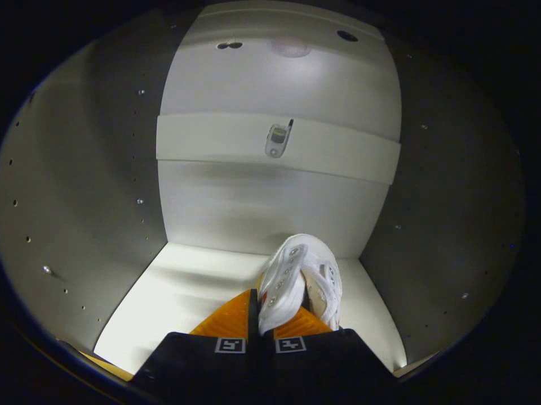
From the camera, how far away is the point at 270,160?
0.758ft

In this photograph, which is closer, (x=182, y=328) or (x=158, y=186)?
(x=182, y=328)

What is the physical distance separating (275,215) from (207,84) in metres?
0.237

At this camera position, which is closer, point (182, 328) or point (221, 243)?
point (182, 328)

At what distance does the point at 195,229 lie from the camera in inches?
10.82

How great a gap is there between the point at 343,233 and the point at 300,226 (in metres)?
0.072

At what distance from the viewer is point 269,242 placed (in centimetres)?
27.9

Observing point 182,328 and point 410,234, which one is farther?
point 410,234

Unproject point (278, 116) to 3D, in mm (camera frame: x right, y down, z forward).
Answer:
(11, -125, 210)

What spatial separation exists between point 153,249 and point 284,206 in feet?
0.712

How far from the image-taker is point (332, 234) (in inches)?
10.65

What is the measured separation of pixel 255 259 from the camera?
0.902 ft

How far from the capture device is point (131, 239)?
0.596 ft

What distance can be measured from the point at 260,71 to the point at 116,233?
29.3 cm

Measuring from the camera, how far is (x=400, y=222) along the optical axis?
201 mm

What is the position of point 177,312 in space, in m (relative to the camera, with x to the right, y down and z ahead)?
(-0.105, 0.143, 0.154)

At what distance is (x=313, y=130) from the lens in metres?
0.214
